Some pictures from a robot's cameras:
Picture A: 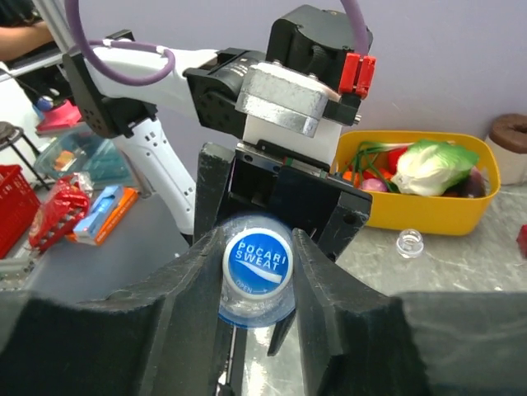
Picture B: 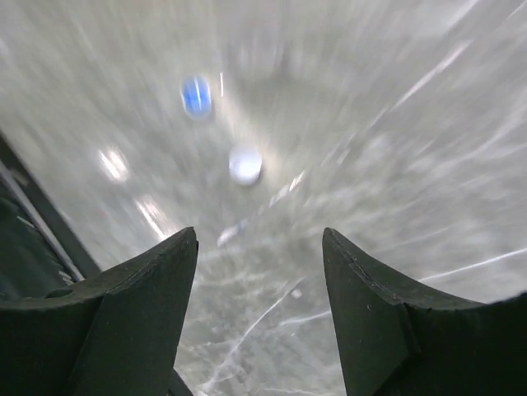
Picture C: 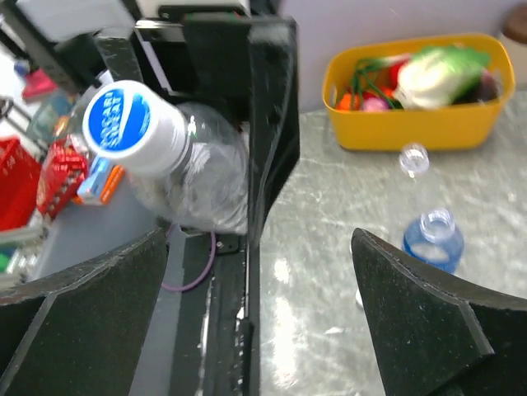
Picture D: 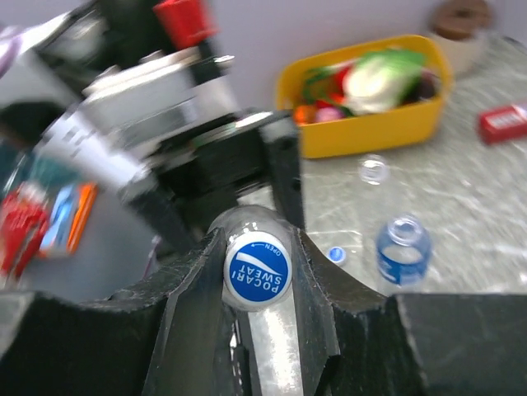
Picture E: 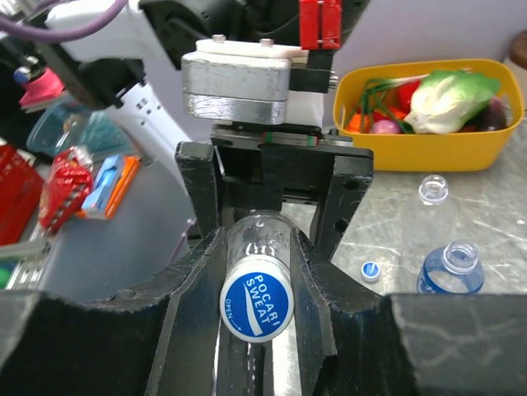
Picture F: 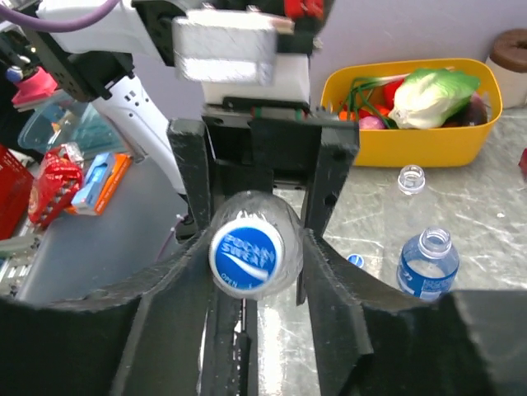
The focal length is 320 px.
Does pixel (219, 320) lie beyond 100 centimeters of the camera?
No

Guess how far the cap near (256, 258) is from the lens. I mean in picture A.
About 13.4 centimeters

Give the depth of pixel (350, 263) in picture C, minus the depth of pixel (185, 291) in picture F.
43.6 centimeters

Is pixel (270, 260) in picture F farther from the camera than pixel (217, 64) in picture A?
No

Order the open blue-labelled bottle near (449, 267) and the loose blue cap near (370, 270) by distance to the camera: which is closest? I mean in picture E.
The open blue-labelled bottle

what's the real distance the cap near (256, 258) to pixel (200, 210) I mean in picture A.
About 9.7 centimeters

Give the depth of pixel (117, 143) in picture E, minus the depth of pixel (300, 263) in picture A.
79.9 centimeters

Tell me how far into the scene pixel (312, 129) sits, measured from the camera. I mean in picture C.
About 74.7 centimeters

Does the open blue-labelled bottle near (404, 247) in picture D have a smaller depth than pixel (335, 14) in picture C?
Yes

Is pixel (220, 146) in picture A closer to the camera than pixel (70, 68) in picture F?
Yes

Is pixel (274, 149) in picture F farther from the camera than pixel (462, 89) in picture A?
No

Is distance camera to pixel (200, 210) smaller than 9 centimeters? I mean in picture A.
No

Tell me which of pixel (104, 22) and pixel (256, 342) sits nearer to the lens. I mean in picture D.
Pixel (104, 22)

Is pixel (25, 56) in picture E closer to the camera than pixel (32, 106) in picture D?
No

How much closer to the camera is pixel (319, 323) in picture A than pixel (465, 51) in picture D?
58.9 centimeters

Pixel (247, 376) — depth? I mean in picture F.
About 48.8 centimeters

